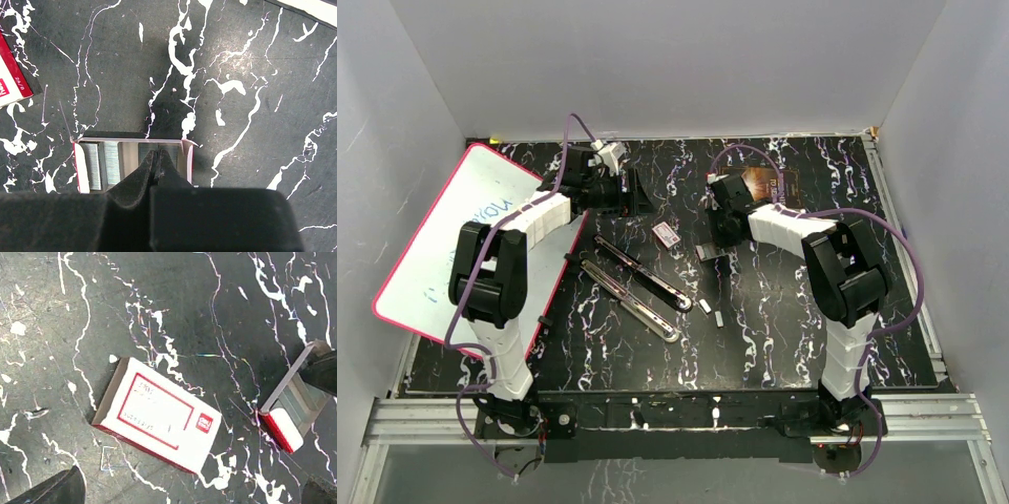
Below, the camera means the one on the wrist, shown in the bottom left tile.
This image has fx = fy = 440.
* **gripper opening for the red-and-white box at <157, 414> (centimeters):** 4
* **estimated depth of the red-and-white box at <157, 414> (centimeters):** 23
